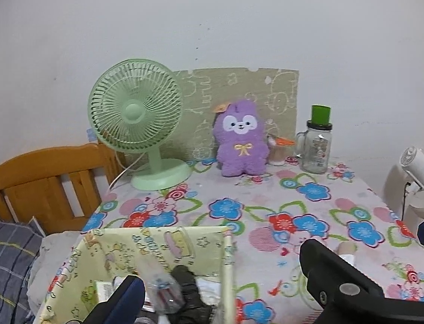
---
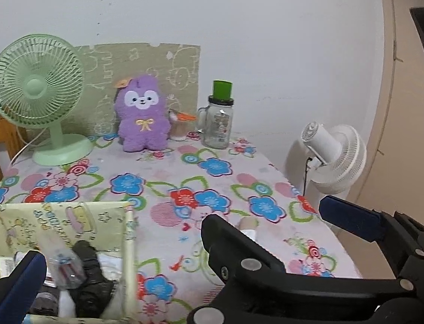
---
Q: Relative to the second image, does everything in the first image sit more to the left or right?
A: right
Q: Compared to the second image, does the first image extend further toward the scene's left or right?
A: left
